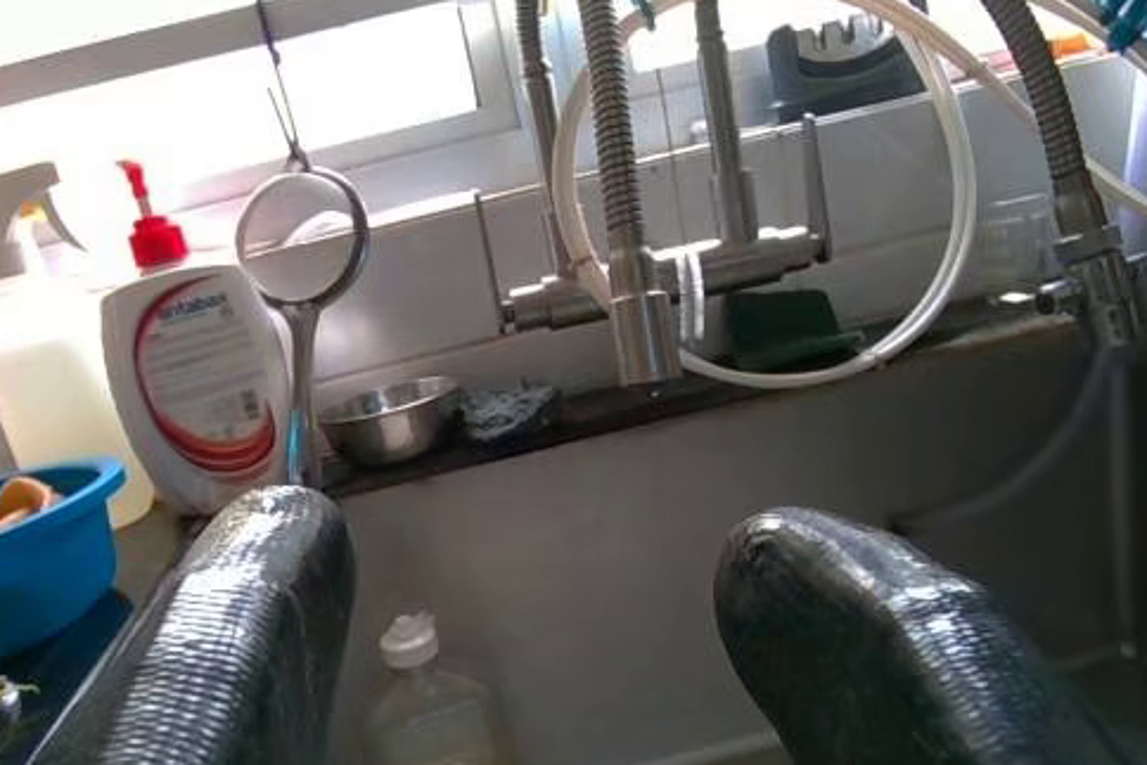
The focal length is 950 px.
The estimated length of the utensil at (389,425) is 7.4 centimetres.
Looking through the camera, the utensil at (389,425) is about 52.0 centimetres away.
